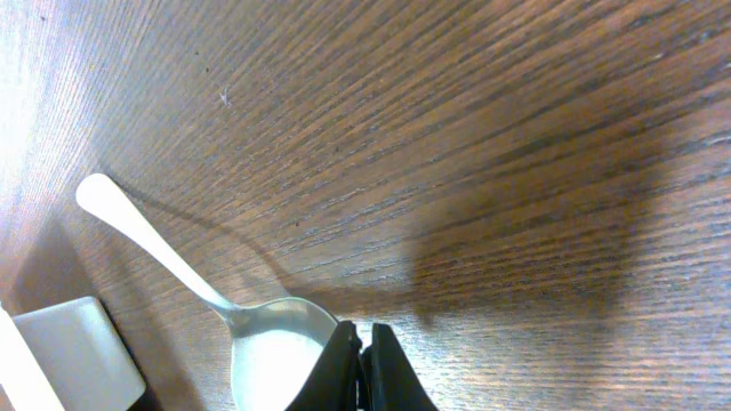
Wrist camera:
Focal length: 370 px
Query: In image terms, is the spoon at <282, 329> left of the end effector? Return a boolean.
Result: True
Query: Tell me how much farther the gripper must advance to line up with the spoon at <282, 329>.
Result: It's 3.4 cm.
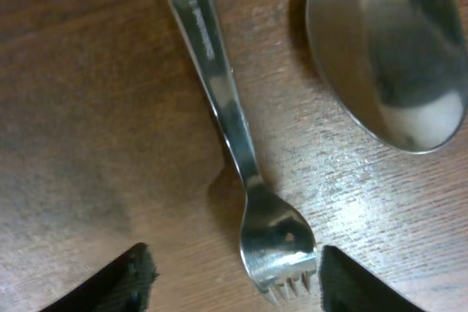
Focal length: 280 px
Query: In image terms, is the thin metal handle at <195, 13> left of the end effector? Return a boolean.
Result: True
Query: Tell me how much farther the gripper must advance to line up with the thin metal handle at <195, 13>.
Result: It's 1.6 cm.
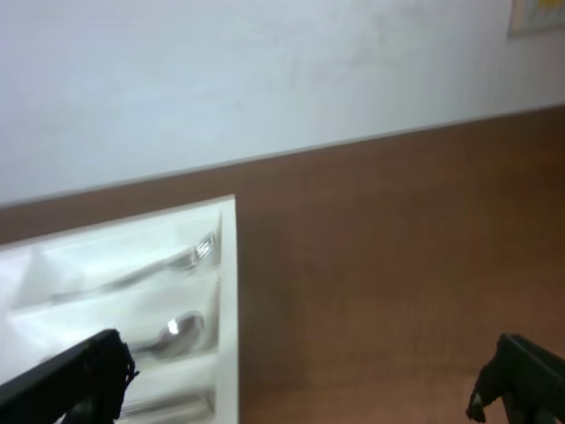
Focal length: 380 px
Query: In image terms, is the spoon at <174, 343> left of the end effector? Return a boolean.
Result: True
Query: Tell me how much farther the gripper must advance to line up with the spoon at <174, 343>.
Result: It's 24.8 cm.
